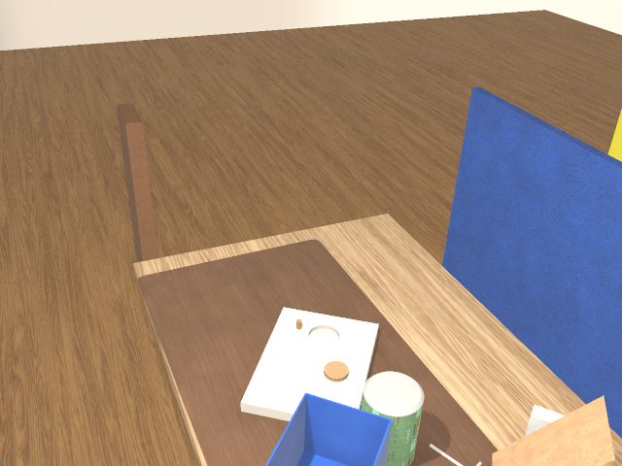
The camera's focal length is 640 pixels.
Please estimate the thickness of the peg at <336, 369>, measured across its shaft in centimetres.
4

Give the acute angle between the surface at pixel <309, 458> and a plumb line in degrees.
89

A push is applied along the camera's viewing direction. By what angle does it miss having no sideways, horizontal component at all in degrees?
58

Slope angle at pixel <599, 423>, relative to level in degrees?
53

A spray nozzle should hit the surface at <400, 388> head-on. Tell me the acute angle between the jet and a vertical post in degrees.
0

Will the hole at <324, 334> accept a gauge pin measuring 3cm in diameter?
yep

